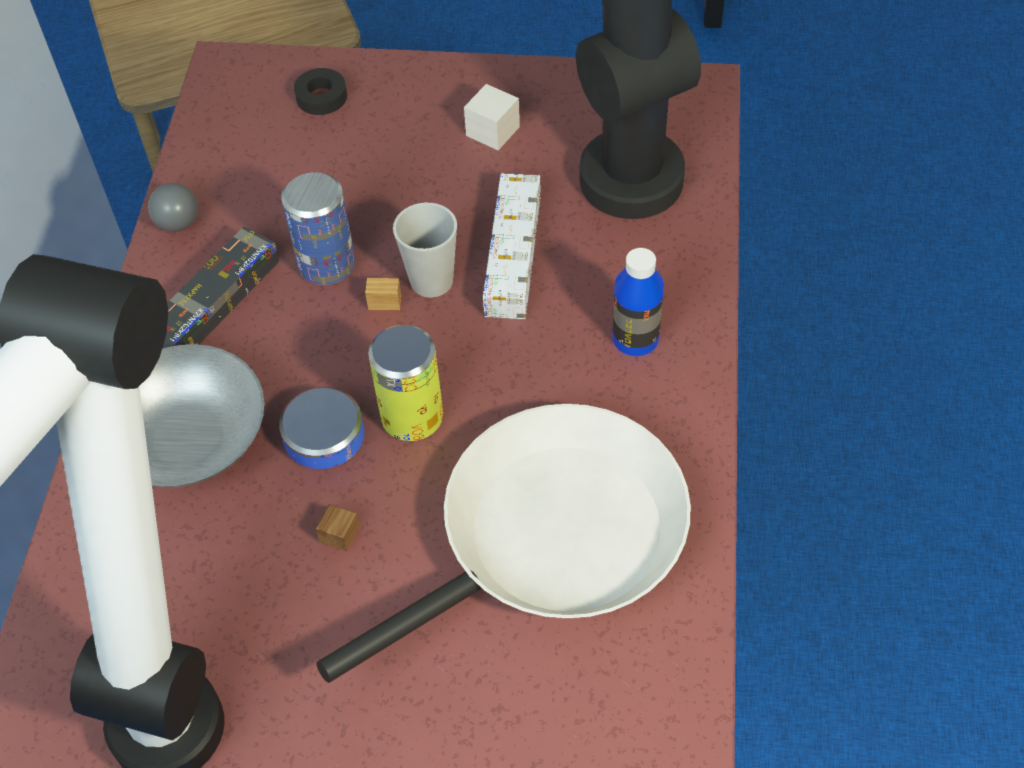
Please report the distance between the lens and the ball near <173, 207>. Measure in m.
1.61 metres
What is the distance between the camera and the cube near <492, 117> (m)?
1.68 metres
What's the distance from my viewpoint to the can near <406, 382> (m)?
1.38 metres
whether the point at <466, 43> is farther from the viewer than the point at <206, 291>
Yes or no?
yes
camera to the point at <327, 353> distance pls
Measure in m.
1.54 metres
